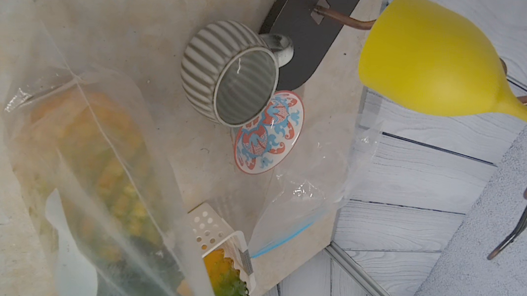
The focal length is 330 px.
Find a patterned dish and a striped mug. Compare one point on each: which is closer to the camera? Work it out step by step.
Patterned dish: at (266, 139), depth ≈ 47.6 cm
Striped mug: at (233, 59), depth ≈ 31.9 cm
Comparison: 31.9 < 47.6
Answer: striped mug
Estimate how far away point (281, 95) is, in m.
0.44
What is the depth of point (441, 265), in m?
0.72
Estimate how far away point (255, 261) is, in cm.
76.6
